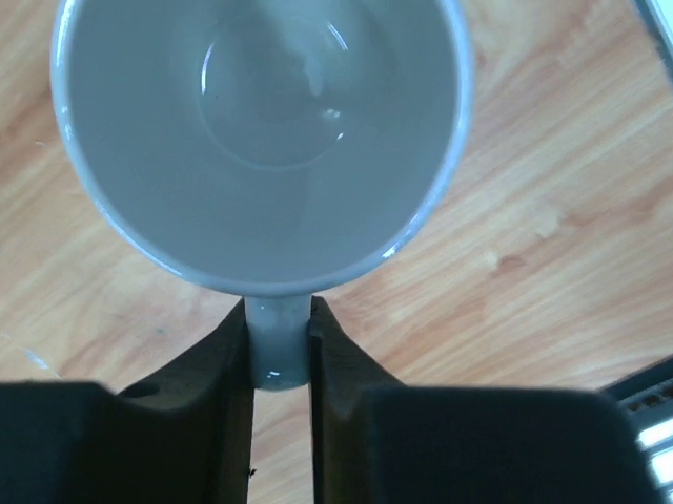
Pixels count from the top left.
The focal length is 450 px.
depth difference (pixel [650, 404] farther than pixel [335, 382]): 15.3 centimetres
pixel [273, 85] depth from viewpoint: 11.8 centimetres
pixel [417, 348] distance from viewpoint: 21.3 centimetres
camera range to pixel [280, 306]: 11.0 centimetres
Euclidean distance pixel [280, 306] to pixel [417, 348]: 12.0 centimetres
